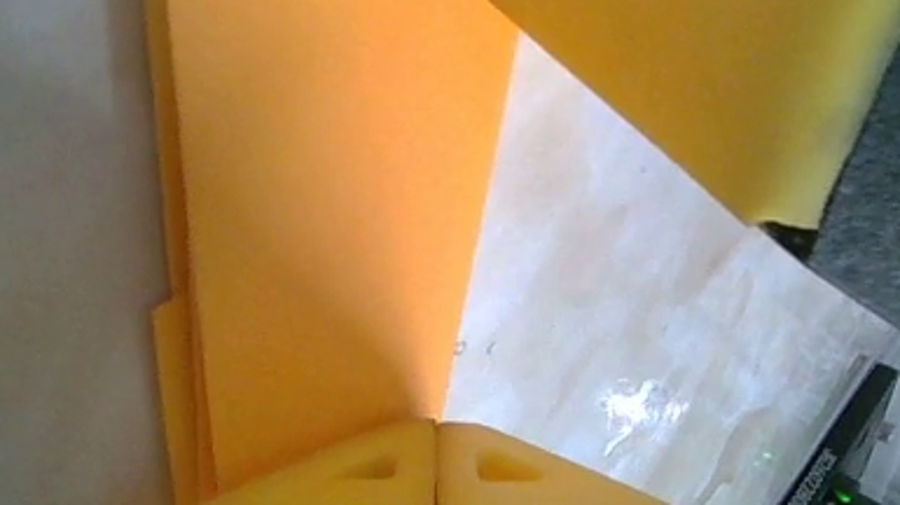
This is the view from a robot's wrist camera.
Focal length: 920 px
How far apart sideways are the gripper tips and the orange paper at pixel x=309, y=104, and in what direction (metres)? Should be 0.011 metres to the left.
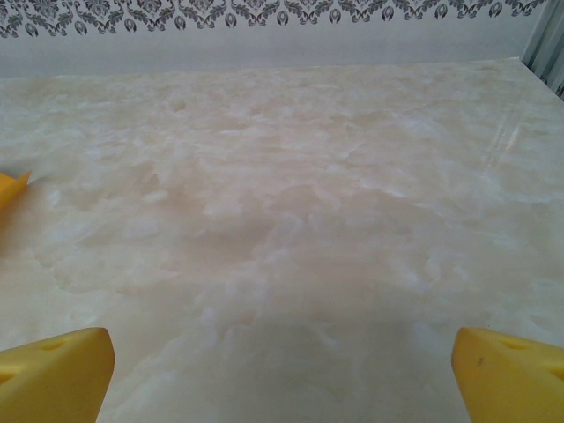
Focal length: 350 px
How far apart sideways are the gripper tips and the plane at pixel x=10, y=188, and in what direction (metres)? Should be 0.200 metres to the left.
